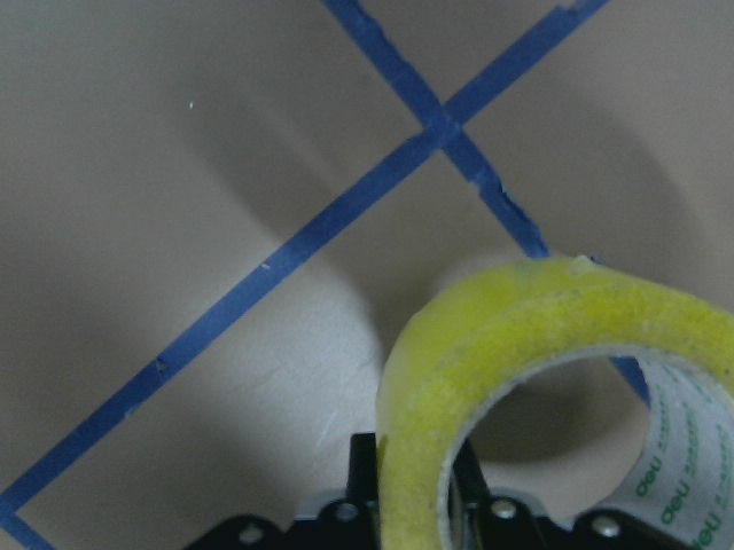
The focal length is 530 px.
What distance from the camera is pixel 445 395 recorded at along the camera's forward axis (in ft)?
0.398

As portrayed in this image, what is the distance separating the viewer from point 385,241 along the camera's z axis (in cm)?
19.8

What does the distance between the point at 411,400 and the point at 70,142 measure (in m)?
0.153

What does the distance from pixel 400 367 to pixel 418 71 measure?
0.102 metres

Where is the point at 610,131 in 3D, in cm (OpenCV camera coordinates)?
(8.5, -5.1, 18.7)

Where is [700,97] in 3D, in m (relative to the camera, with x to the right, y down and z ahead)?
(0.115, -0.062, 0.184)

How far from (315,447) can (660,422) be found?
13.1cm

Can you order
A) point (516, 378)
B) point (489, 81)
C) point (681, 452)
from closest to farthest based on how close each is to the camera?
point (516, 378) → point (681, 452) → point (489, 81)

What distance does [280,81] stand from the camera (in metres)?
0.183

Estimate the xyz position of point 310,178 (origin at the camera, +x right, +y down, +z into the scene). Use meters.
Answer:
(-0.021, -0.036, 0.192)

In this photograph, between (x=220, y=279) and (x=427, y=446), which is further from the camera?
(x=220, y=279)

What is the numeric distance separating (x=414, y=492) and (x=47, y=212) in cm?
16.4

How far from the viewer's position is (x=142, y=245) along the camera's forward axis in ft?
0.650

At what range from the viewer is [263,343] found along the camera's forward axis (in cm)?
20.8

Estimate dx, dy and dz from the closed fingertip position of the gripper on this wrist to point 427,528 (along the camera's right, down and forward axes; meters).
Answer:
(0.002, 0.003, -0.031)

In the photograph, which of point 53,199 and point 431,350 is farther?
point 53,199

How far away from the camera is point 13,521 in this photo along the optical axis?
229 millimetres

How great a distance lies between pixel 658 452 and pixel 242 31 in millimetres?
201

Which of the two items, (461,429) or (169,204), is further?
(169,204)

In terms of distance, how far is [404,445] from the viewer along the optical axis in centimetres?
12.5

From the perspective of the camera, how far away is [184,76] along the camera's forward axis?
0.599 feet

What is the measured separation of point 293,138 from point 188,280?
0.218 ft

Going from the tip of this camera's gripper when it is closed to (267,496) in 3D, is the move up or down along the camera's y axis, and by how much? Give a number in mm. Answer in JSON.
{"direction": "down", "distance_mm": 36}

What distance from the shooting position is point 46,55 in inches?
7.11

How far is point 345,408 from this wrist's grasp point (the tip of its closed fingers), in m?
0.059

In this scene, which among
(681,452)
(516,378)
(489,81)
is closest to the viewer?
(516,378)

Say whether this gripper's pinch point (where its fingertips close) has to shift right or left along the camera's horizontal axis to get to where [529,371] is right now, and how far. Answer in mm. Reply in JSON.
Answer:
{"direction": "right", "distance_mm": 24}
